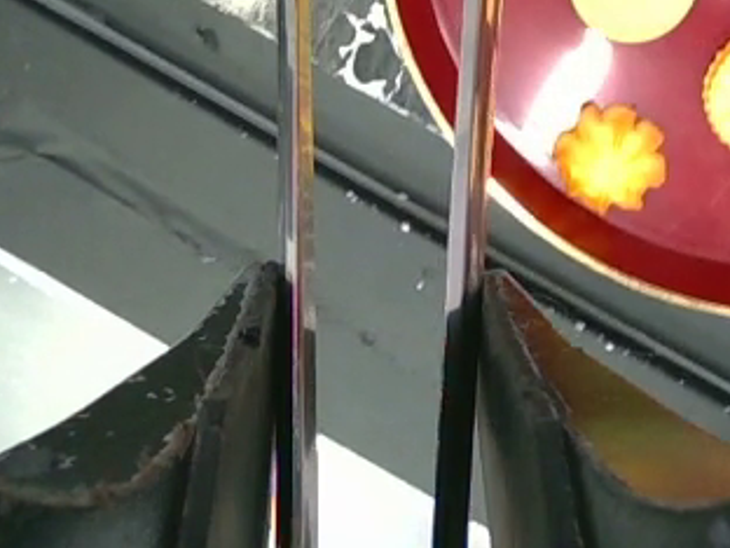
**Question:** Turning the photo upside down by spinning it 180 degrees, on which side would the orange cookie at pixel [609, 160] appear, right or left?
**Answer:** left

**Question:** To protect a centred gripper from the orange cookie, on which side should a bumper pad go, right or left?
**Answer:** right

